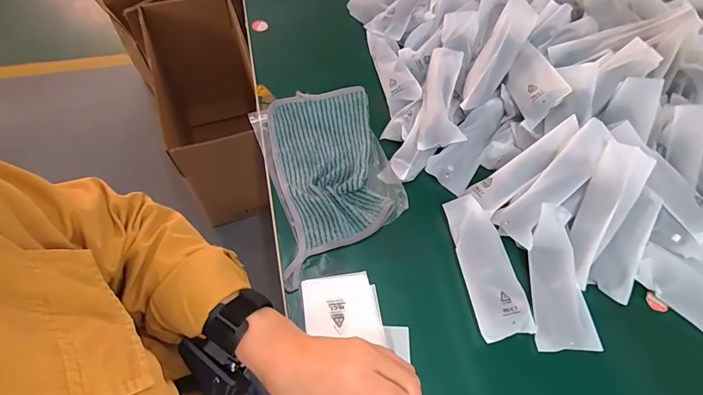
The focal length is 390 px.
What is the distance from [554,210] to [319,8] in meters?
0.49

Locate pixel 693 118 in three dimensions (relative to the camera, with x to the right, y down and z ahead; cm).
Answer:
(37.9, -8.7, 43.6)

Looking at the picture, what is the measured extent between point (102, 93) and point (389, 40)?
1481 millimetres

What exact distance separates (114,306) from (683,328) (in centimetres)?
55.7

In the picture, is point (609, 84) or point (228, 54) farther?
point (228, 54)

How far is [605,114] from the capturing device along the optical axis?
488 mm

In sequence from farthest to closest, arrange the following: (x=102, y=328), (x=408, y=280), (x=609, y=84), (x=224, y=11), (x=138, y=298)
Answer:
(x=224, y=11)
(x=609, y=84)
(x=408, y=280)
(x=138, y=298)
(x=102, y=328)

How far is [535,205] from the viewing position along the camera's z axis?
0.43 m

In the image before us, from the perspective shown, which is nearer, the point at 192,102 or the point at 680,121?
the point at 680,121

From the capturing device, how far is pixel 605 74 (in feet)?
1.58

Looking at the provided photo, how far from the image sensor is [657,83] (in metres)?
0.46

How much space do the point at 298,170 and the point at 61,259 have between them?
0.28 metres

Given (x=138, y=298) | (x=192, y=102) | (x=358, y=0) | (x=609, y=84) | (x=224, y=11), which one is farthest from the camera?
(x=192, y=102)

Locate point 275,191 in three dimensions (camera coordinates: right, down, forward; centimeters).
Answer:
(-9.1, -0.7, 47.4)

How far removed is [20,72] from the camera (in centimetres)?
149.2

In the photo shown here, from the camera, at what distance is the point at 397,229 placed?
465mm

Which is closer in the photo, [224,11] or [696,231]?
[696,231]

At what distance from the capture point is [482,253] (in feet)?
1.44

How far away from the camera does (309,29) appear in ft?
2.24

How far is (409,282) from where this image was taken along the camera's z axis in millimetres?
433

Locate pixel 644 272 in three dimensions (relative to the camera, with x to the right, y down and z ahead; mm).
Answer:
(320, 82, 430)

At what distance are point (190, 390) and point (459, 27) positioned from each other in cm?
53.4

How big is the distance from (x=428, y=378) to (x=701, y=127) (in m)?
0.41
